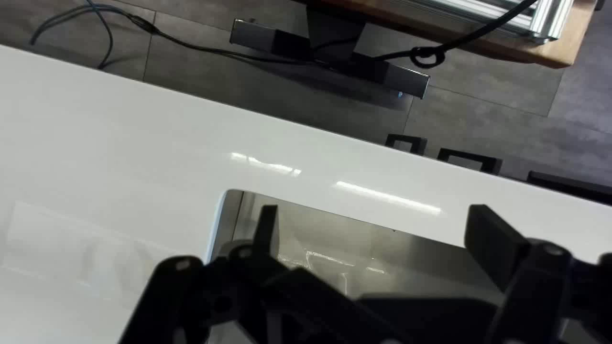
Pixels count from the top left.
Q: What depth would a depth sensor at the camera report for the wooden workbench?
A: About 48.8 cm.
